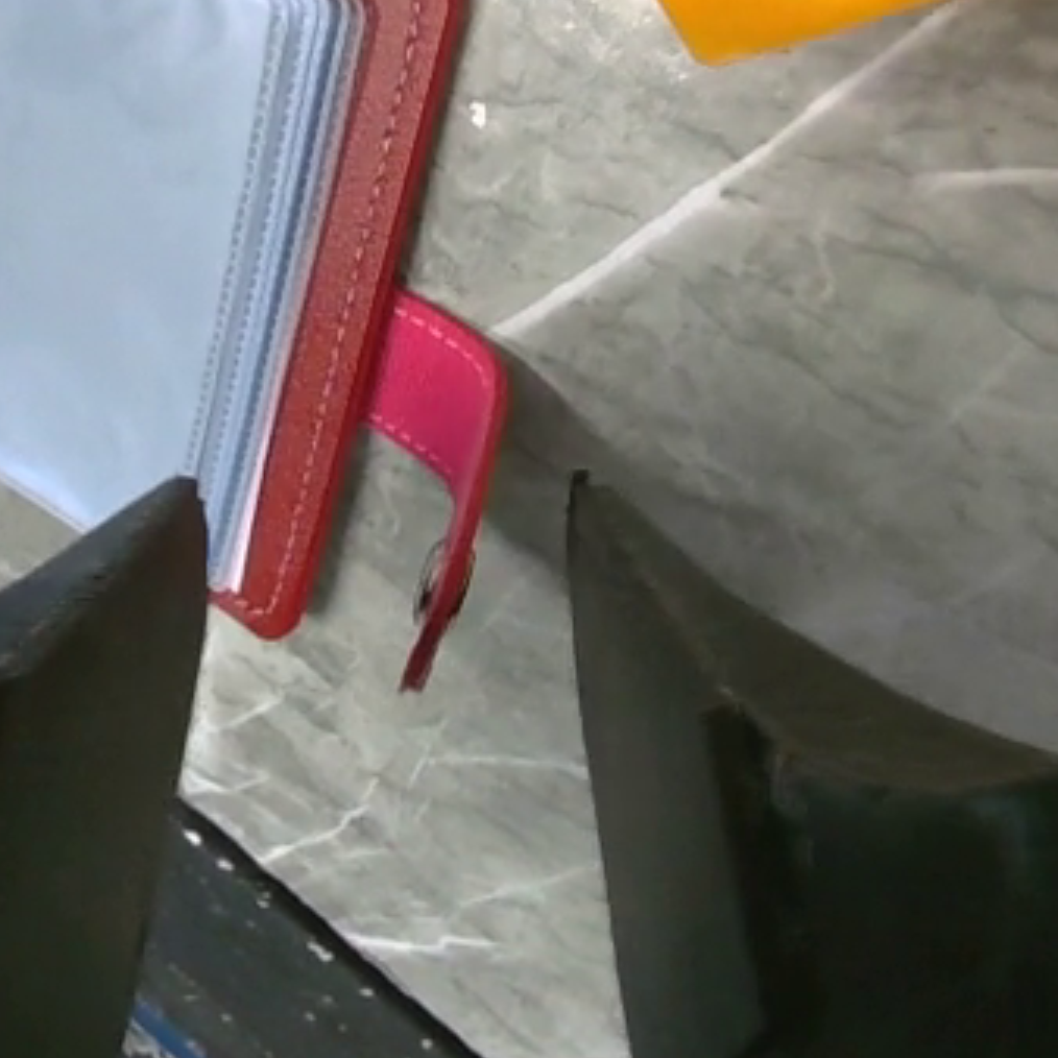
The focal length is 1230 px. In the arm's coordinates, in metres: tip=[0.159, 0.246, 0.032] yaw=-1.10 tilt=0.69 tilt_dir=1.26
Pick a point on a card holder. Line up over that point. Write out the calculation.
Card holder: pixel (76, 176)
Spot straight below the gripper: (457, 454)
Gap right in the image ≈ -0.054 m
Gap up in the image ≈ 0.032 m
Image right, in the arm's axes = (cos(yaw), sin(yaw)) = (cos(-1.10), sin(-1.10)) = (0.454, -0.891)
Image up, in the arm's axes = (-sin(yaw), cos(yaw)) = (0.891, 0.454)
Move = gap right * image right + gap up * image up = -0.054 * (0.454, -0.891) + 0.032 * (0.891, 0.454) = (0.004, 0.063) m
Goal = tip + move = (0.159, 0.246) + (0.004, 0.063) = (0.163, 0.309) m
Length of the move = sqrt(0.004^2 + 0.063^2) = 0.063 m
Already lined up (within 0.02 m)? 0.063 >= 0.02, so no
